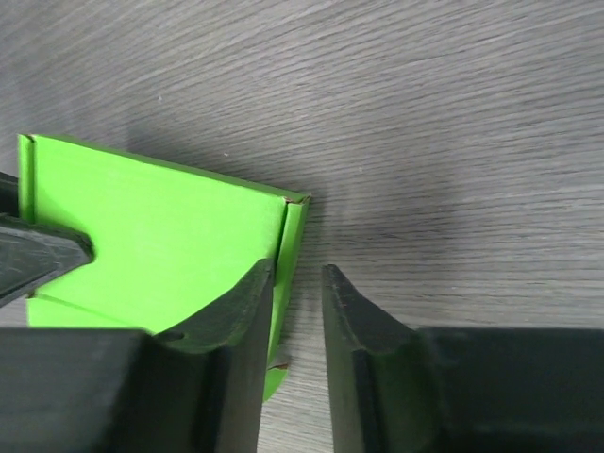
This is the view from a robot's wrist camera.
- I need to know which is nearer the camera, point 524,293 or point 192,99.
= point 524,293
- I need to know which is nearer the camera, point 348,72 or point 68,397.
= point 68,397
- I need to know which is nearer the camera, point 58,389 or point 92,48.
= point 58,389
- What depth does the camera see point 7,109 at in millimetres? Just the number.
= 271
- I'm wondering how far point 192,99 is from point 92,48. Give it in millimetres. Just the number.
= 85
